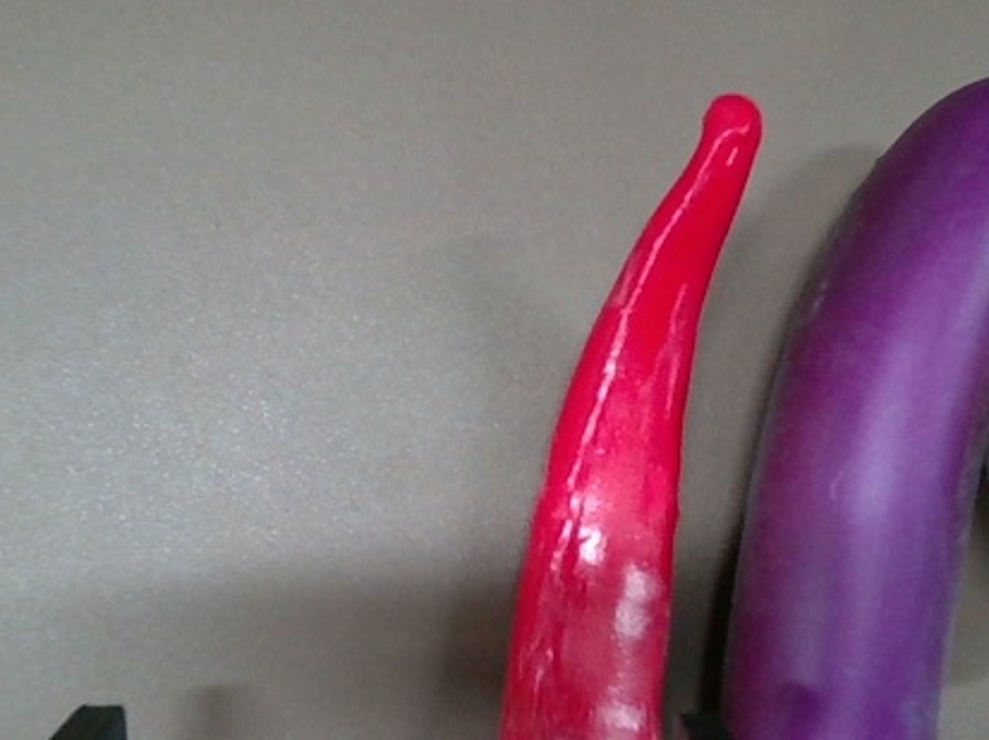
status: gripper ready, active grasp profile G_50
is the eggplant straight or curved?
The eggplant is curved.
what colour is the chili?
bright red
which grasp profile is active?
G_50
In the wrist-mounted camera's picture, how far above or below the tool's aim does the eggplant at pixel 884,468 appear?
Up 1.8 in.
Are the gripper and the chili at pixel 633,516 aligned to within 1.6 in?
No.
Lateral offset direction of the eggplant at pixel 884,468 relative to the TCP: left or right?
Right.
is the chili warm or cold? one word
Unknown
